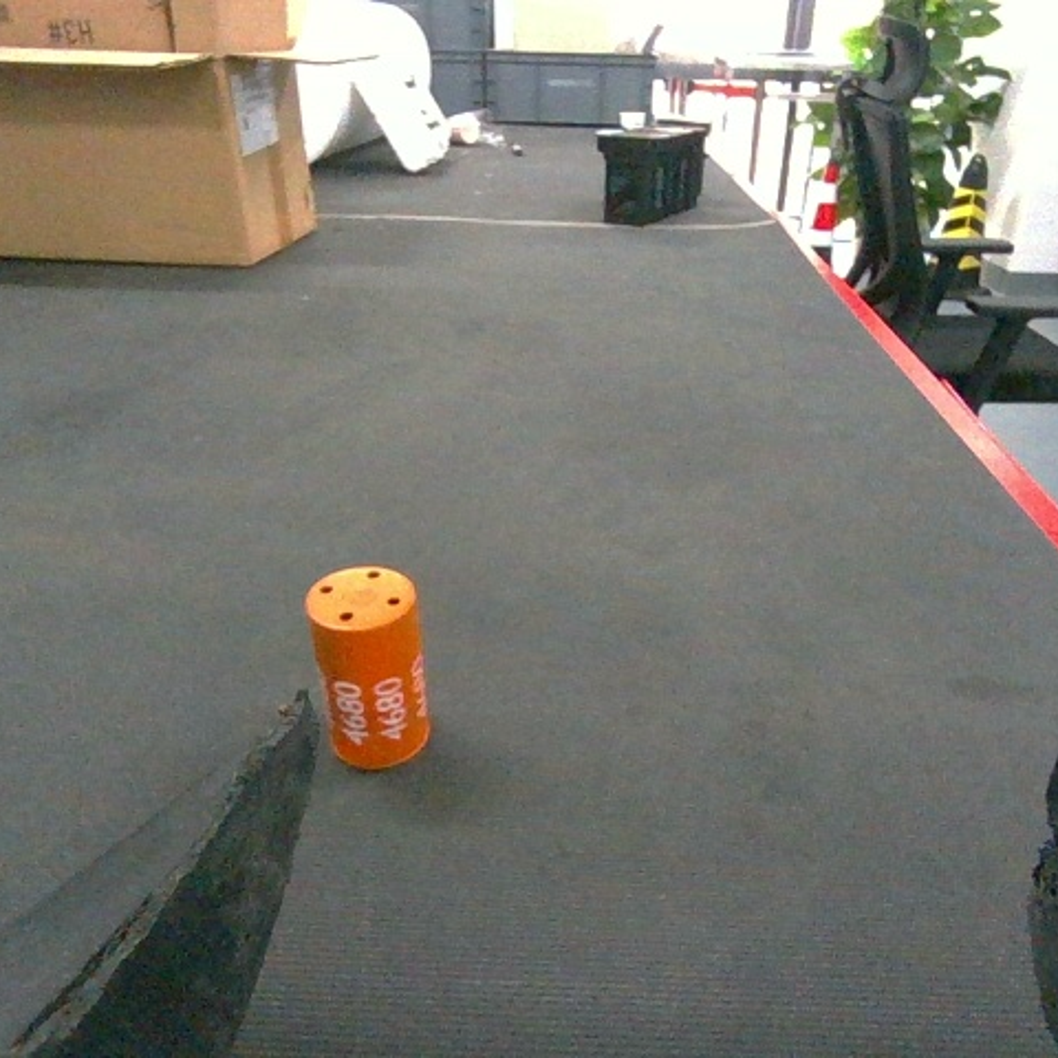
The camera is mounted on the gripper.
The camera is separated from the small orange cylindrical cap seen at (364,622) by 35.2 cm.
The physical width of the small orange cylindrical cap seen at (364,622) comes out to 4.1 cm.
